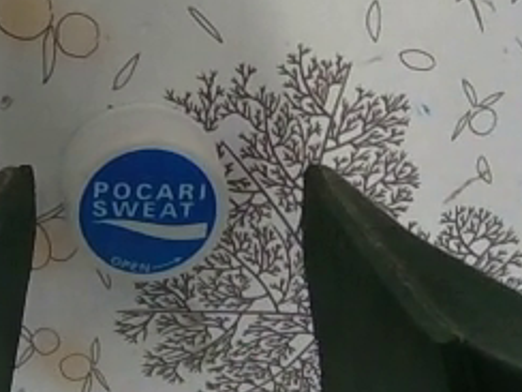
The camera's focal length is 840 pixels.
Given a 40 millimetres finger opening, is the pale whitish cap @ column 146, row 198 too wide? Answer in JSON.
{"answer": false}
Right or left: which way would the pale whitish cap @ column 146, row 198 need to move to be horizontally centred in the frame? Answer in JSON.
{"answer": "right"}
